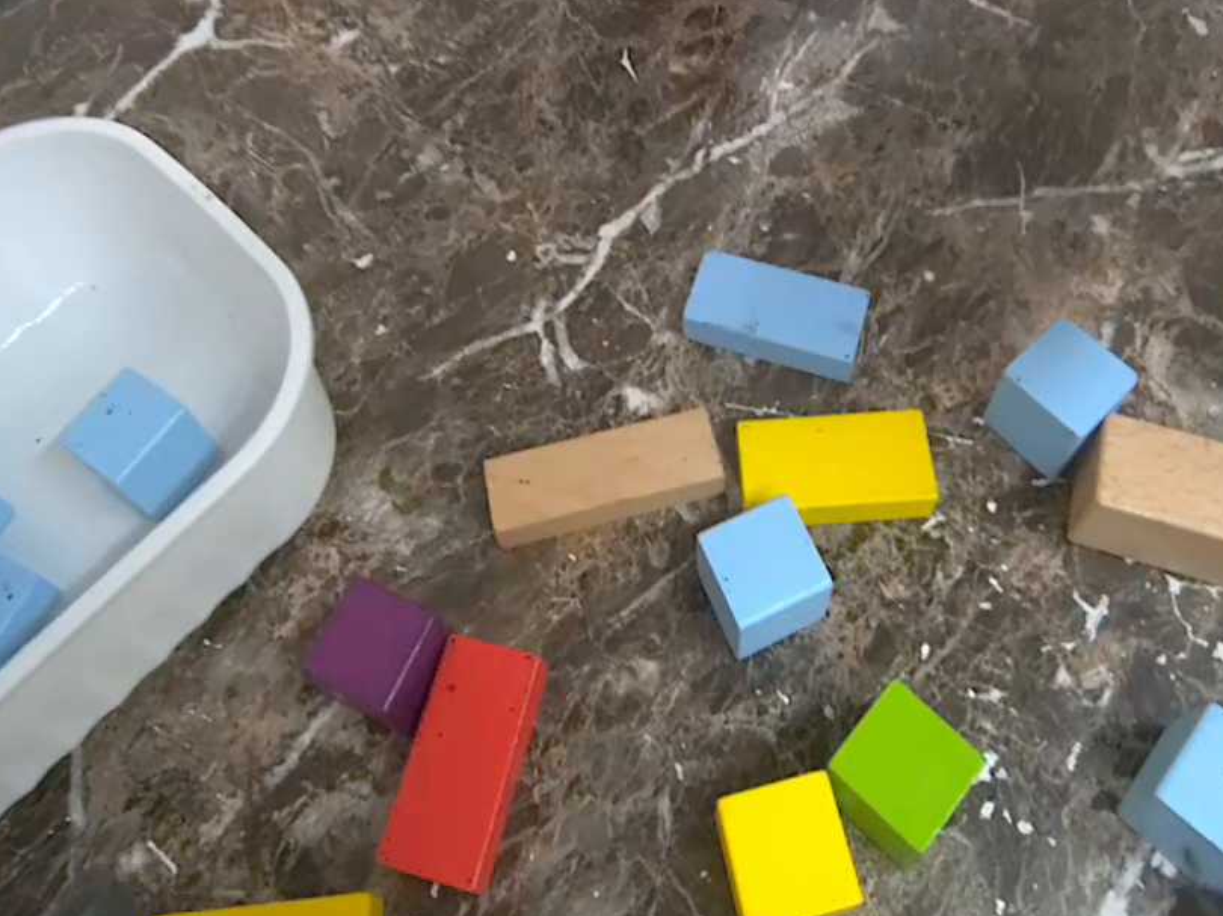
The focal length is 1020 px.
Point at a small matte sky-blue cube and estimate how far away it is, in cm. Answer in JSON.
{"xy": [1222, 797], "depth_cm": 25.5}
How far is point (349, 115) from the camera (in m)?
0.426
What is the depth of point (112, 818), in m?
0.297
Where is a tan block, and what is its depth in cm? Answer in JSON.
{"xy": [1201, 507], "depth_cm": 29.2}
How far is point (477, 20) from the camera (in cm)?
45.0
